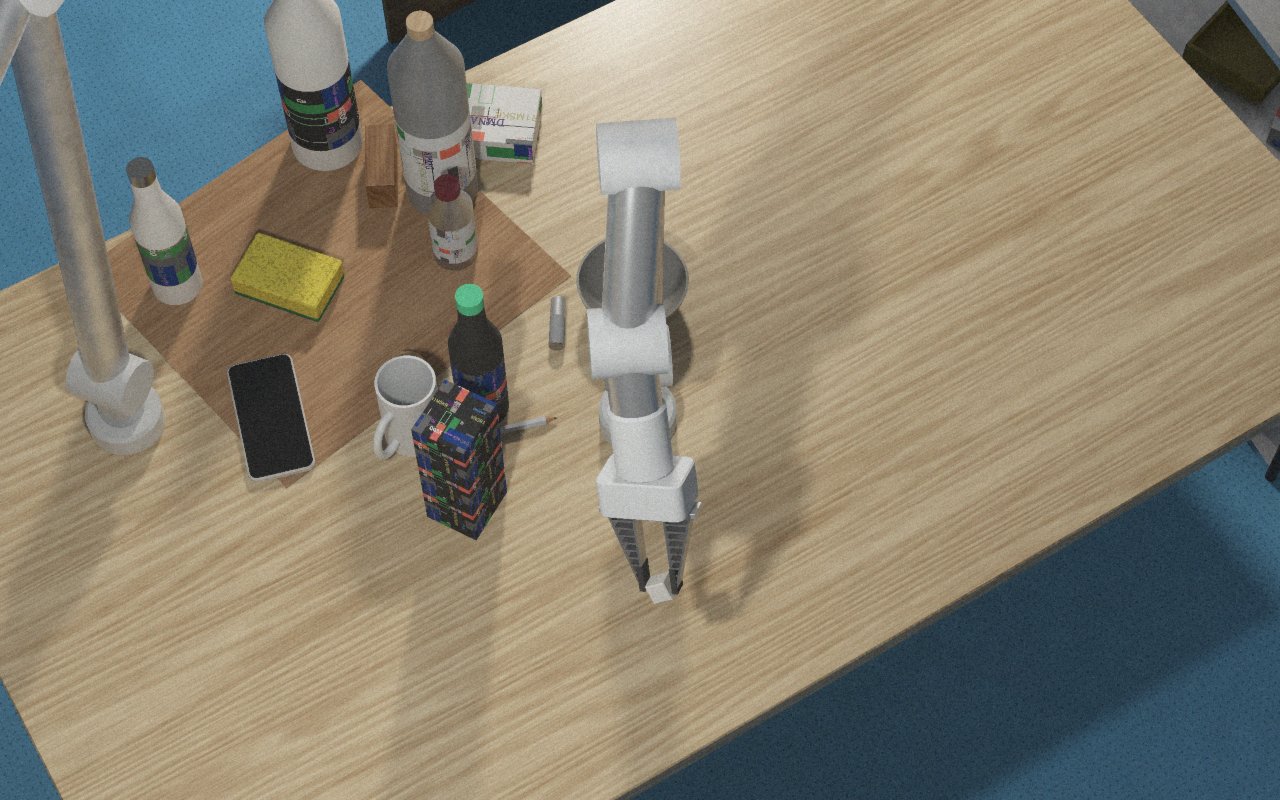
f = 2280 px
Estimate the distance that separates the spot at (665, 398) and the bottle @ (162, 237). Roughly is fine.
2ft.
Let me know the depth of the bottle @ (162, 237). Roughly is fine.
8ft.
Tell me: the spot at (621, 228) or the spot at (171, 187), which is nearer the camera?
The spot at (621, 228).
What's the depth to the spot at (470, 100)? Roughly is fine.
9ft.
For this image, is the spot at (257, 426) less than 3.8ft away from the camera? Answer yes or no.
No.
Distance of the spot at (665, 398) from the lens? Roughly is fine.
8ft.
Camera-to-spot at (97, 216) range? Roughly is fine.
8ft.
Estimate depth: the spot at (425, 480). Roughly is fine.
8ft.
